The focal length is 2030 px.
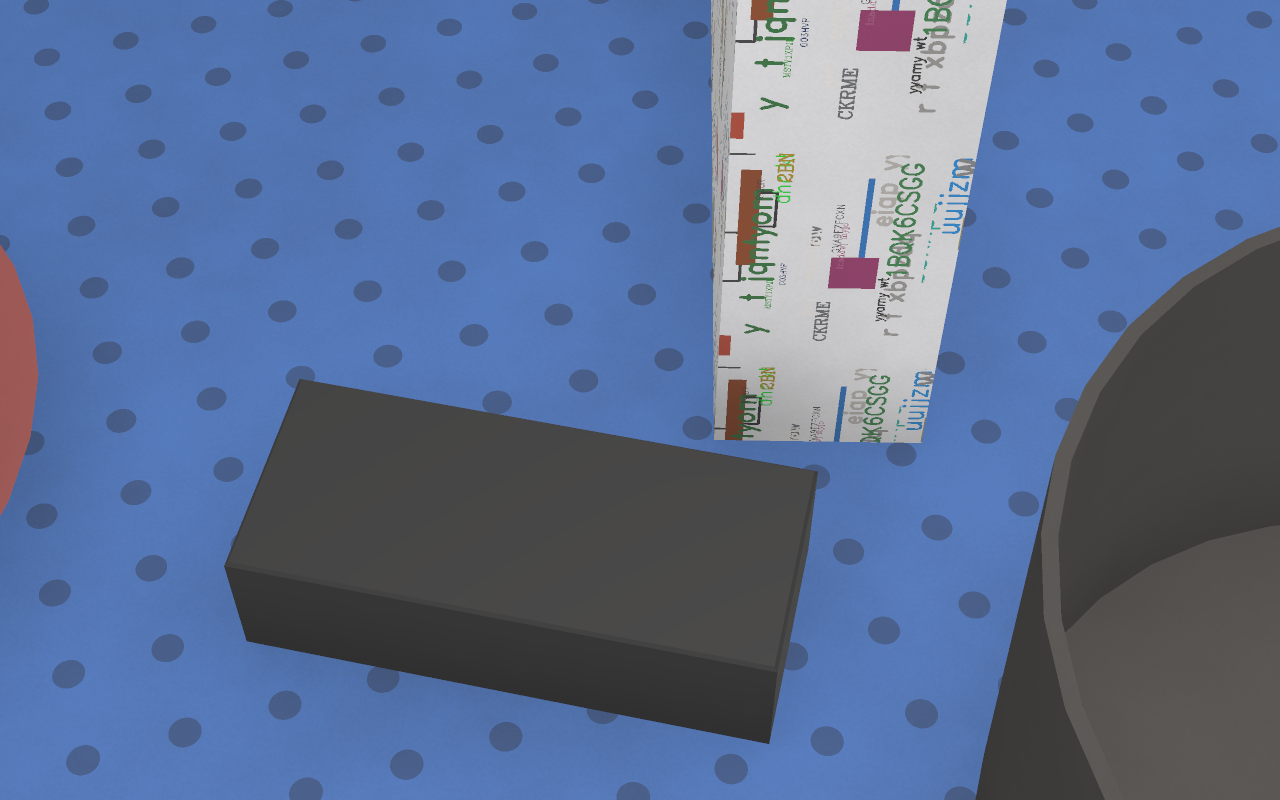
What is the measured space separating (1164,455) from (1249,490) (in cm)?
4.5

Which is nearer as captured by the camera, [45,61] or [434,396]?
[434,396]

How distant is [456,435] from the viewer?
0.47 meters

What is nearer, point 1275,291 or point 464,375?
point 1275,291

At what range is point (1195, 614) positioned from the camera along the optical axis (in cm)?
47.7

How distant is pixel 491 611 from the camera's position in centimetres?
44.1

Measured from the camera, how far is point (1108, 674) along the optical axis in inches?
18.39

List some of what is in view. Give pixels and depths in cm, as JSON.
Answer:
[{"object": "box", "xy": [526, 558], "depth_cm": 45.0}]

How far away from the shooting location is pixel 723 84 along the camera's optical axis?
18.71 inches

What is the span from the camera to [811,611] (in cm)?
48.2

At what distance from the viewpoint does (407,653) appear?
0.46 metres

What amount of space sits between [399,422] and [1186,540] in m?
0.19

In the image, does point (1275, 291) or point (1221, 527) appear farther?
point (1221, 527)

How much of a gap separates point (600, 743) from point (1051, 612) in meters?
0.14

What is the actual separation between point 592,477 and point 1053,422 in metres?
0.13

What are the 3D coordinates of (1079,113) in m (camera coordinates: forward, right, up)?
(0.581, 0.126, 0.082)

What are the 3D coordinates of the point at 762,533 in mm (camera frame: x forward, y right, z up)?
(454, 27, -30)

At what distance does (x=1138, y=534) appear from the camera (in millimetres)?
466
